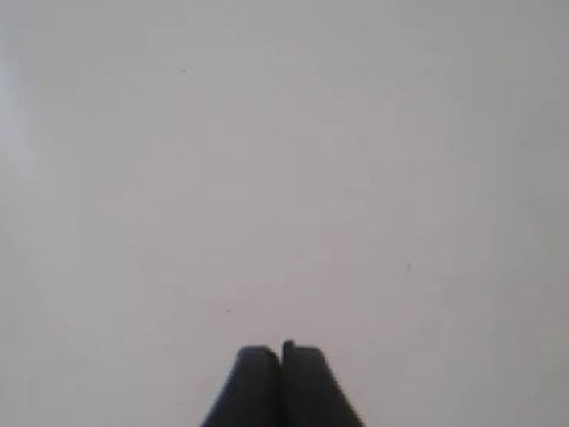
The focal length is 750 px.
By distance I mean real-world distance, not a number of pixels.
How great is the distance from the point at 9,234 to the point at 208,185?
10.8 cm

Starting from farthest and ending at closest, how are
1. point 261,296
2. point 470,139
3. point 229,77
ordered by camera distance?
point 229,77
point 470,139
point 261,296

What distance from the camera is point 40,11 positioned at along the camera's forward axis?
649 millimetres

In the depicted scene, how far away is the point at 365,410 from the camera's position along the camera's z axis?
0.288 meters

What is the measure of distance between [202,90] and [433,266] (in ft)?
0.749

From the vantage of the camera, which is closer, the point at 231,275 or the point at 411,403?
the point at 411,403

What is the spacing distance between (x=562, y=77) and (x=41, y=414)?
0.373 metres

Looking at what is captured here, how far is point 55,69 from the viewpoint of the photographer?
55.2 centimetres

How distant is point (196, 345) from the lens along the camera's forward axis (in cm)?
32.1

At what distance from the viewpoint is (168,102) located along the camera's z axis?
498 millimetres

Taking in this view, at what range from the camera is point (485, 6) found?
58.4 cm

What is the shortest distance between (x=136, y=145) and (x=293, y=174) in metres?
0.104

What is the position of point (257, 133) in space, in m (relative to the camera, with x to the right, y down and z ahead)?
(-0.017, -0.049, 0.459)

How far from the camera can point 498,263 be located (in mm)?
350

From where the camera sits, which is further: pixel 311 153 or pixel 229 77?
pixel 229 77

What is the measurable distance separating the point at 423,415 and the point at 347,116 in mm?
227

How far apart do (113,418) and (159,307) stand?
0.202ft

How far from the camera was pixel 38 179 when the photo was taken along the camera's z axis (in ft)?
1.425

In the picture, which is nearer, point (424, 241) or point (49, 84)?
point (424, 241)

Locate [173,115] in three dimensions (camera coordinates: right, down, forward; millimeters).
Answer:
(-72, -64, 484)

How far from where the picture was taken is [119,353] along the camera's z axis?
12.64 inches

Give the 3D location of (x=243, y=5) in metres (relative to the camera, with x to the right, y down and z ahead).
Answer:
(-0.034, -0.174, 0.625)

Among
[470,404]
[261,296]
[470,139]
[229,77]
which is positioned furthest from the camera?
[229,77]
